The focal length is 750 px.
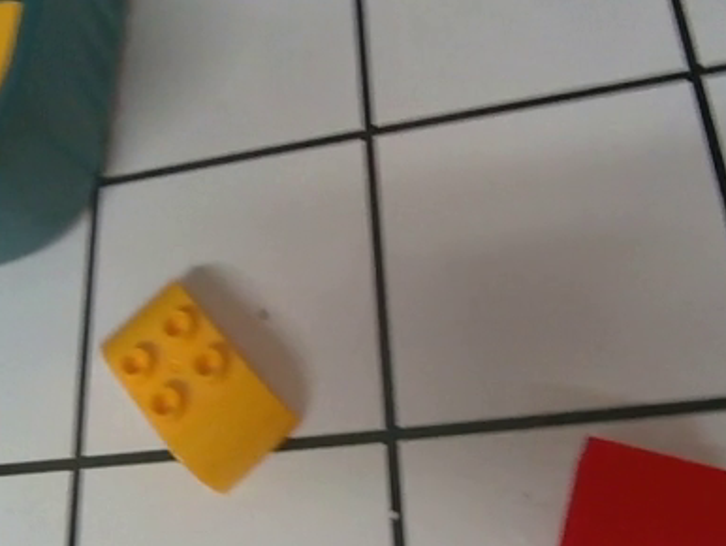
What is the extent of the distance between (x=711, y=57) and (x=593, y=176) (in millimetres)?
52

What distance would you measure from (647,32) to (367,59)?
0.291 ft

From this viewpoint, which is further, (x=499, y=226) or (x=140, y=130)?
(x=140, y=130)

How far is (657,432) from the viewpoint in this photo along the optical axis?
194 millimetres

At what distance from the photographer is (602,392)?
0.659 ft

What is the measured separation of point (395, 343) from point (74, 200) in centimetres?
11.8

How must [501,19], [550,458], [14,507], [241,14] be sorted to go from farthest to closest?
1. [241,14]
2. [501,19]
3. [14,507]
4. [550,458]

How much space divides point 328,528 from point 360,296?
0.225 feet

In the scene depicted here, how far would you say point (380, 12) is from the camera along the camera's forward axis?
266 mm

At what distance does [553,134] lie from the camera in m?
0.23

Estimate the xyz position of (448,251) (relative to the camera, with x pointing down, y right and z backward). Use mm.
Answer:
(-6, 25, -226)

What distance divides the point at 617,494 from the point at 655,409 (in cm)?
4.3

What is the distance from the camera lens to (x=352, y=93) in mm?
256

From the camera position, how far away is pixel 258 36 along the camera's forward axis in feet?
0.90

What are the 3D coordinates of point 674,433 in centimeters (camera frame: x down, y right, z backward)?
(4.2, 8.0, -19.3)

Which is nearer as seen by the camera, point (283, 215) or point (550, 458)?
point (550, 458)

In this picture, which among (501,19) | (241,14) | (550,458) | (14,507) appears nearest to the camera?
(550,458)

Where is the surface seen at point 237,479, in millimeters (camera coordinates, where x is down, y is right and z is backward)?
(59, -36, -208)

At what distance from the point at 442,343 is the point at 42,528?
0.14 meters

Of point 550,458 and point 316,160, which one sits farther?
point 316,160

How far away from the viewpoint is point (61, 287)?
0.25 metres

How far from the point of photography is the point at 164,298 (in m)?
0.22

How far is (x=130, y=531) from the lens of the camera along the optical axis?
0.21 m
